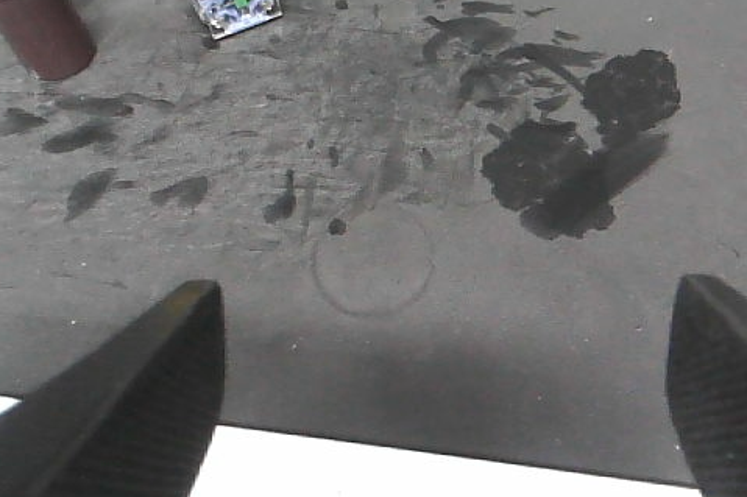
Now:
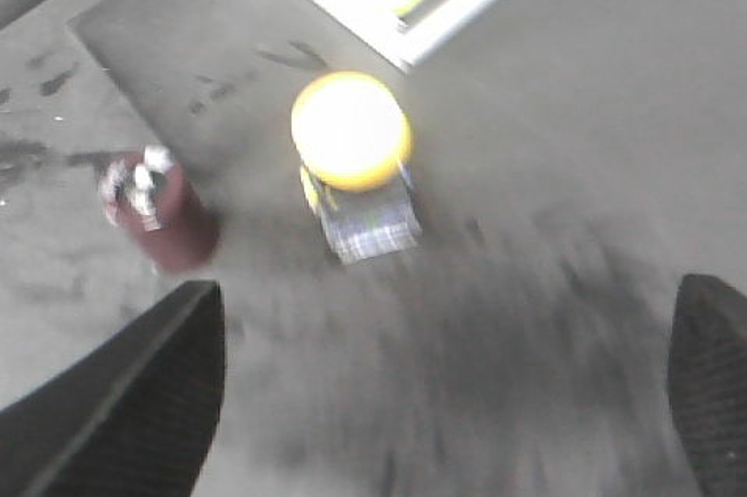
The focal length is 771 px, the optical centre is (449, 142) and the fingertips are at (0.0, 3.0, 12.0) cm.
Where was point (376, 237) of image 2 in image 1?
[246, 15]
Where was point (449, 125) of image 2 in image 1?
out of view
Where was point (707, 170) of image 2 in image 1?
out of view
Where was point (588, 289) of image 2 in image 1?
[453, 31]
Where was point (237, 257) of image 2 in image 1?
[117, 58]
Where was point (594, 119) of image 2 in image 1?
out of view
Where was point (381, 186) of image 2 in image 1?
out of view
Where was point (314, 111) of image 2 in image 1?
out of view
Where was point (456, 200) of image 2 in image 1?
out of view
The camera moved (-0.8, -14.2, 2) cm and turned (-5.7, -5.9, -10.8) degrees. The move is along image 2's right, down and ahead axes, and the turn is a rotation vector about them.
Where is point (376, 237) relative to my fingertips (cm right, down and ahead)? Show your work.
In image 1: (246, 15)
Lens distortion: small
Without the rotation = (246, 15) rotated by (5.7, 5.9, 10.8) degrees = (359, -90)
Parallax in y = -90 - 237 = -327 px
Pixels from centre = -90 - 142 = -232 px
Depth = (focal length * move down - pixels from centre * move ahead) / parallax = (771 * (-14.2) - (-232) * 2) / (-327) = (-10948.2 - (-464)) / (-327) = -10484.2 / (-327) = 32.1 cm
Right of the camera = (x - centre x) * depth / focal length = (376 - 449) * 32.1 / 771 = -3.0 cm
Down from the camera = (y - centre y) * depth / focal length = (237 - 142) * 32.1 / 771 = 4.0 cm
Offset = (right, down, depth) - fingertips = (-3.0, 4.0, 32.1) - (0.0, 3.0, 12.0) = (-3.0, 1.0, 20.1) cm
Would the fingertips close on that exact spot? no
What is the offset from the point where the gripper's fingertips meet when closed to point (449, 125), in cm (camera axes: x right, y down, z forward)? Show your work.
In image 1: out of view, so can't triangulate
Depth ~ 36.2 cm
Right of the camera = (x - centre x) * depth / focal length = (449 - 449) * 36.2 / 771 = 0.0 cm
Down from the camera = (y - centre y) * depth / focal length = (125 - 142) * 36.2 / 771 = -0.8 cm
Offset = (right, down, depth) - fingertips = (0.0, -0.8, 36.2) - (0.0, 3.0, 12.0) = (0.0, -3.8, 24.2) cm
Would the fingertips close on that exact spot? no
